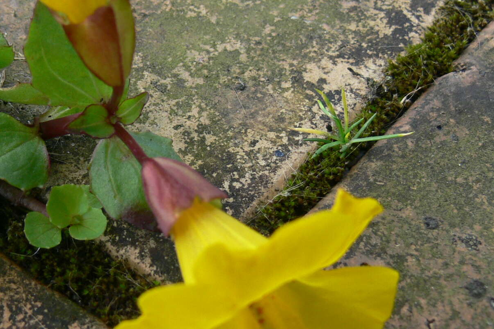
Q1. I'd like to know the distance between the yellow flower located at 259,326 and the small grass sprout located at 342,129.
A1. 5.0 cm

Q2. how far away is the small grass sprout from the camera in this shot
A2. 15.8 cm

